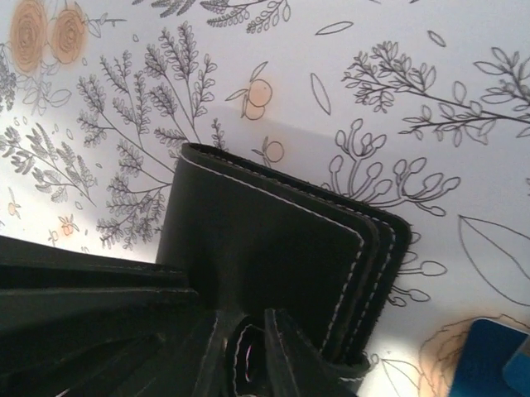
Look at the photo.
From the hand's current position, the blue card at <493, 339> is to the right.
